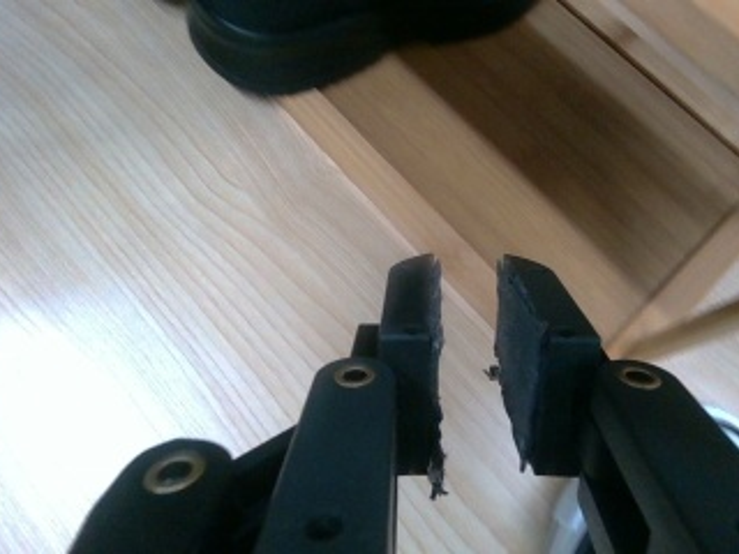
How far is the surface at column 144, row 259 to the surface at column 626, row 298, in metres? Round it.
0.26
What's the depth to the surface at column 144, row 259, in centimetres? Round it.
27
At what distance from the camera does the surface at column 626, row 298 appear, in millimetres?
266
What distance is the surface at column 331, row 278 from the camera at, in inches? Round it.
11
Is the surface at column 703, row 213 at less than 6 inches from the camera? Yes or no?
No.
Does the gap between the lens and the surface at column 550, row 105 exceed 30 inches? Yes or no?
No.
